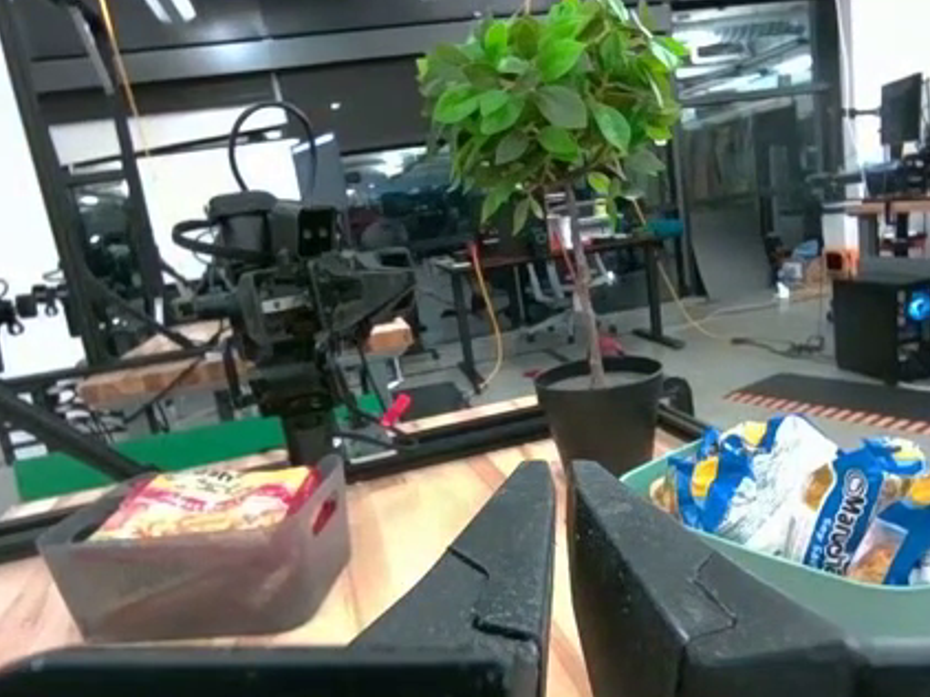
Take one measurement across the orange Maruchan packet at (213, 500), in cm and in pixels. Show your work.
Actual span ≈ 13.1 cm
Edge pixels: (119, 508), (308, 493)
Span in pixels = √((308 - 119)² + (508 - 493)²) = 190 px
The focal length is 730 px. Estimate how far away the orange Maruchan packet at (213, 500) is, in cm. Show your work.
Distance = focal length · actual span / span in pixels = 730 · 13.1 / 190 = 50.3 cm
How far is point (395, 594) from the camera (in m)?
0.507
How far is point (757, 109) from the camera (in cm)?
500.6
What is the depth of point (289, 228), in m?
0.586
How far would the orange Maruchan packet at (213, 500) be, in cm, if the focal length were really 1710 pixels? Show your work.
Distance = focal length · actual span / span in pixels = 1710 · 13.1 / 190 = 117.9 cm
